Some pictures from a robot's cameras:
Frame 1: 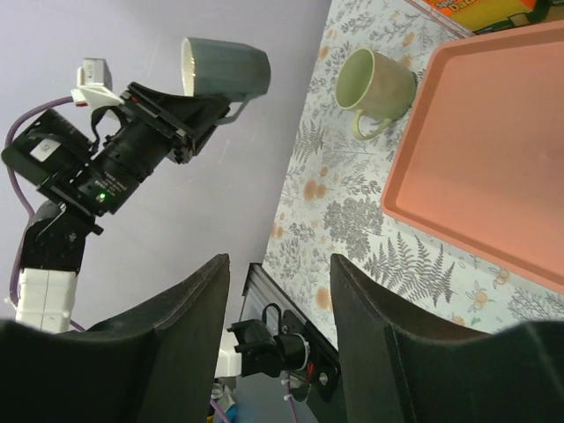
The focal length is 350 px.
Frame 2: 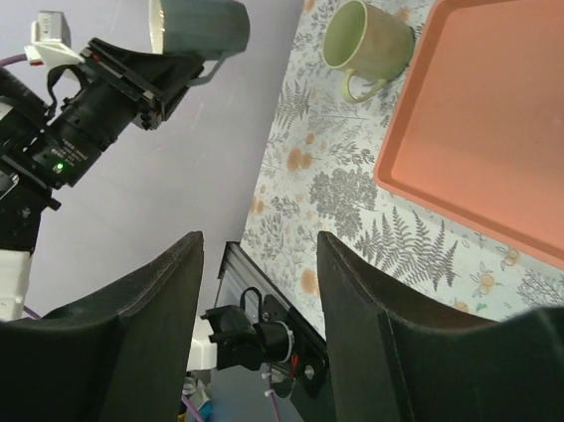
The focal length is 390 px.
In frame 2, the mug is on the right.
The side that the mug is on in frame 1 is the right.
